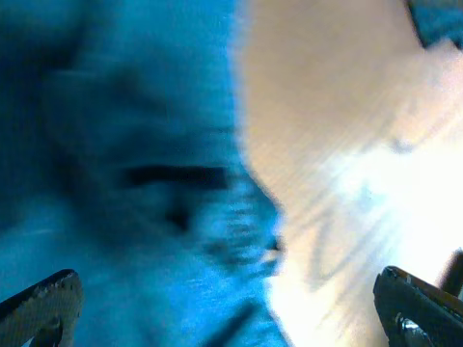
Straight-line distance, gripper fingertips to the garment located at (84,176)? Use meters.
About 0.098 metres.
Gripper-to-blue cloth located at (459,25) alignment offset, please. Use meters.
Right: 0.259 metres and up: 0.069 metres.
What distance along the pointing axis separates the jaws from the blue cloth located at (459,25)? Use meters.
About 0.316 metres.
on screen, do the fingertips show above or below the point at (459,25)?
Below.
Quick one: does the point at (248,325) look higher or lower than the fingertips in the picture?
Lower.
